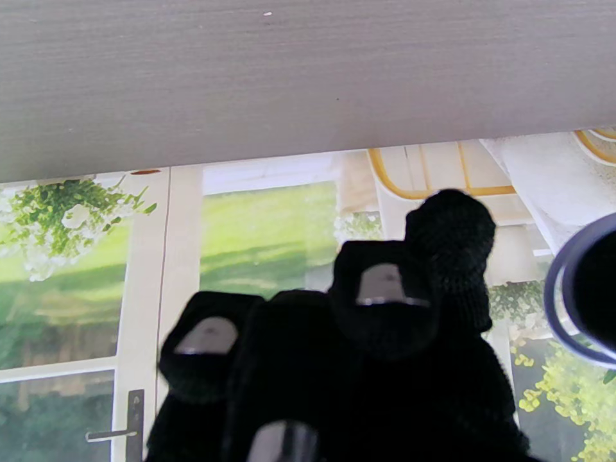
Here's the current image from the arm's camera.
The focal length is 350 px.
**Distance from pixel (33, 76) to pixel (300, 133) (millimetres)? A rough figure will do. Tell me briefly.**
About 200 mm apart.

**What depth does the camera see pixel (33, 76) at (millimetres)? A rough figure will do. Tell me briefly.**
Around 226 mm.

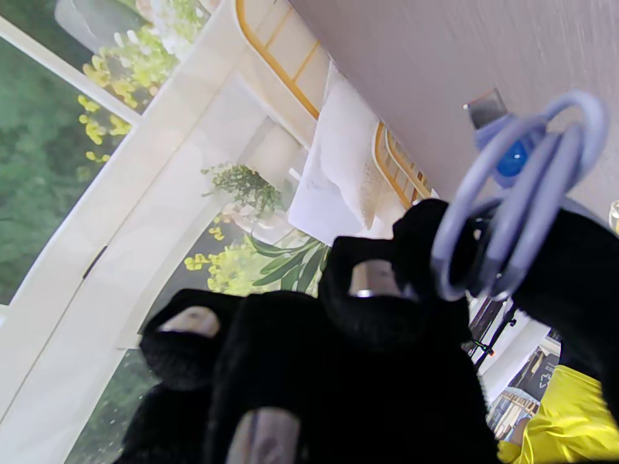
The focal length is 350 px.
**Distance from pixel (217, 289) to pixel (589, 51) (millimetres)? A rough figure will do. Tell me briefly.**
About 455 mm apart.

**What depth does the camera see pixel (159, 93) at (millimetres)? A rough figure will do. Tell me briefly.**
Around 348 mm.

